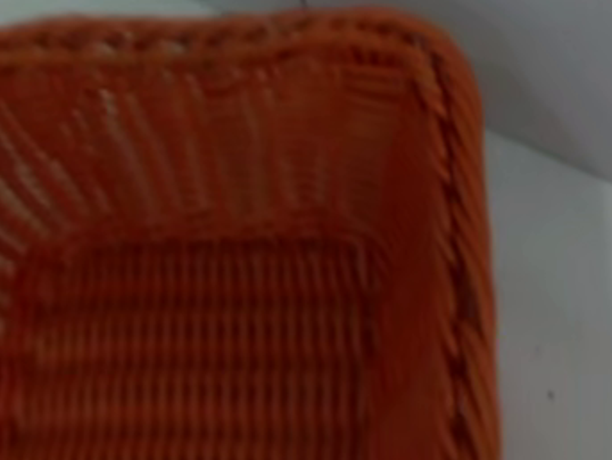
Question: Give me the direct distance from the point at (264, 353) to the orange basket near (188, 375). Give it in cm.
Answer: 2.7 centimeters

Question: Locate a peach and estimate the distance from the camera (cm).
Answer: no peach in this image

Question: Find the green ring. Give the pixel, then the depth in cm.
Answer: green ring not found

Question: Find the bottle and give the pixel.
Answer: no bottle visible

